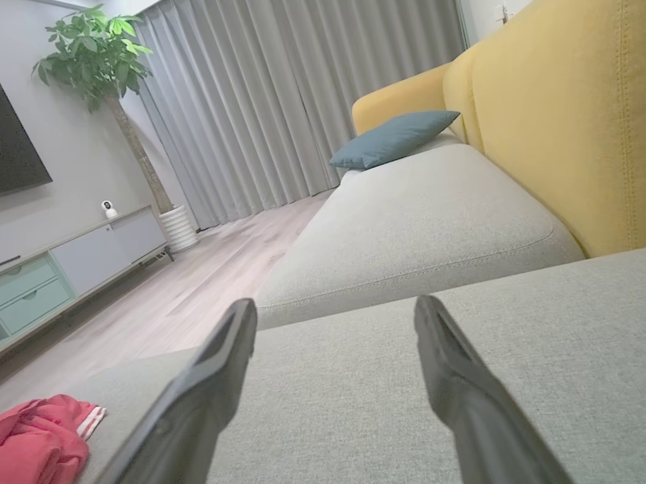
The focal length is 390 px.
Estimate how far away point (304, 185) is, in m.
3.899
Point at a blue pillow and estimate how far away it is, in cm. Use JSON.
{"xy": [384, 144], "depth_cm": 162.6}
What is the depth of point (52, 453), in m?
0.318
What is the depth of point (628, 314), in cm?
28.3
